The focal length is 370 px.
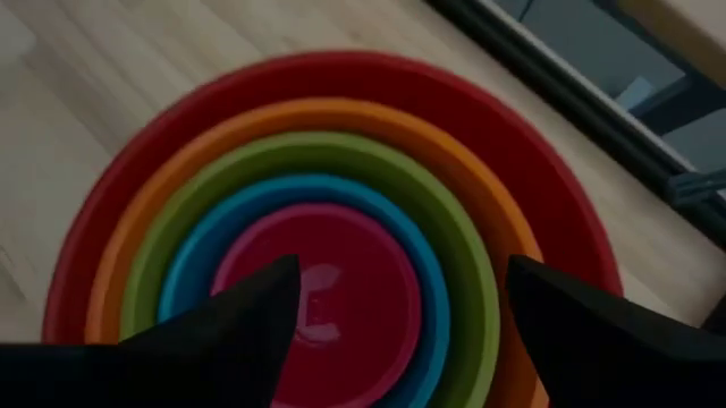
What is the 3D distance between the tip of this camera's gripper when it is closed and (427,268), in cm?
9.3

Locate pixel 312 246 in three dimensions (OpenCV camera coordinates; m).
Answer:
(-0.033, 0.024, 0.226)

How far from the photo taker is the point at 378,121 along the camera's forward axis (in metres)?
0.197

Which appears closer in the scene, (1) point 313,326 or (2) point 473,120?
(2) point 473,120

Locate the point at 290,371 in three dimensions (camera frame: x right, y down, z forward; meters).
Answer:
(-0.043, 0.094, 0.211)

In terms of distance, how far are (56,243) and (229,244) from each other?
6.49 inches

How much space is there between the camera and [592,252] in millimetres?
173

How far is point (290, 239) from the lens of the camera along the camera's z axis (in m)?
0.223

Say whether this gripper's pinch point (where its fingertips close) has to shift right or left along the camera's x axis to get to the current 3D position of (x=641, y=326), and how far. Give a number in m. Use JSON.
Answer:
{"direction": "right", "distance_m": 0.038}

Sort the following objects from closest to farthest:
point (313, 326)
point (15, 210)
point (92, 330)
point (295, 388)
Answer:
point (92, 330) → point (295, 388) → point (313, 326) → point (15, 210)

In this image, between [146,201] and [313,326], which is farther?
[313,326]

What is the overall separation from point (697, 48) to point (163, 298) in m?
0.410

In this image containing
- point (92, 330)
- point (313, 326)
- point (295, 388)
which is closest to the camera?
point (92, 330)

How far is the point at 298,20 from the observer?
315 millimetres

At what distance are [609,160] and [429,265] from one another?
200 mm

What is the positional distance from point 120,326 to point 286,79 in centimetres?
15.0

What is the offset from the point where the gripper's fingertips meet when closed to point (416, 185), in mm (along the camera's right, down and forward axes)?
(17, -30, 91)

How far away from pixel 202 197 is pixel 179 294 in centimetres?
5.3

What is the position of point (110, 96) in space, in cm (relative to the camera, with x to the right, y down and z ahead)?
(-20.8, -8.9, 29.9)

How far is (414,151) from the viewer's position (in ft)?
0.664

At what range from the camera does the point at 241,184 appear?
212 mm

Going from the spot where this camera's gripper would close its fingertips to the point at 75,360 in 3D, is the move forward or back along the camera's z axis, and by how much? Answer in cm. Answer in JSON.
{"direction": "back", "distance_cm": 7.3}

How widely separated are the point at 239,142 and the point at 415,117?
0.096 m

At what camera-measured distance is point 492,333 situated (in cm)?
18.1

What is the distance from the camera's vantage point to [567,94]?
0.293 m

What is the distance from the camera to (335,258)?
228 millimetres

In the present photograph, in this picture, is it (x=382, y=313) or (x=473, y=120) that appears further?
(x=382, y=313)
